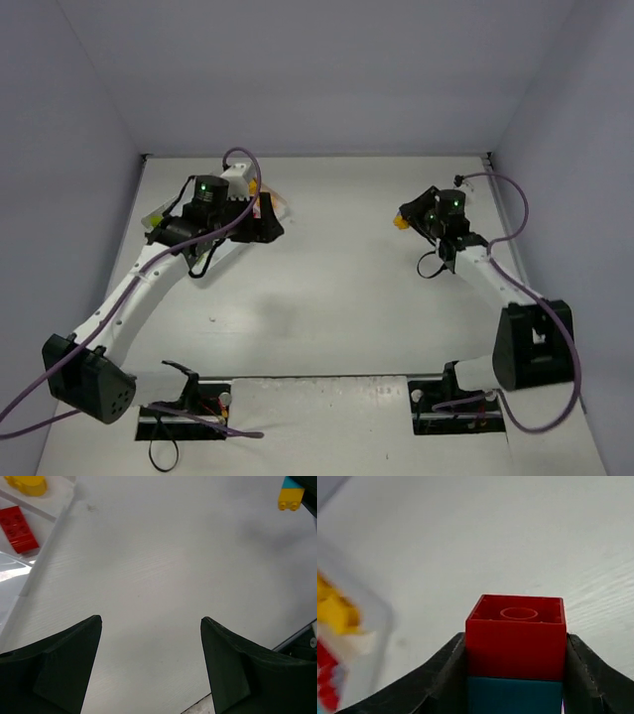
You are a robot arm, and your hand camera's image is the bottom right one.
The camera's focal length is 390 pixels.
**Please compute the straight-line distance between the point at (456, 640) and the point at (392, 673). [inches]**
They're about 14 in apart.

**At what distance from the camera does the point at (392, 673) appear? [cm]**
I'd estimate 48 cm.

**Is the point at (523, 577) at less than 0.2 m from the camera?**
No.

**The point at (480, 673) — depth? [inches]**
Its depth is about 5 in.

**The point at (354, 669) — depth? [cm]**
Estimated at 48 cm.

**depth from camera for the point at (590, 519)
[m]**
Somewhere near 0.29 m.

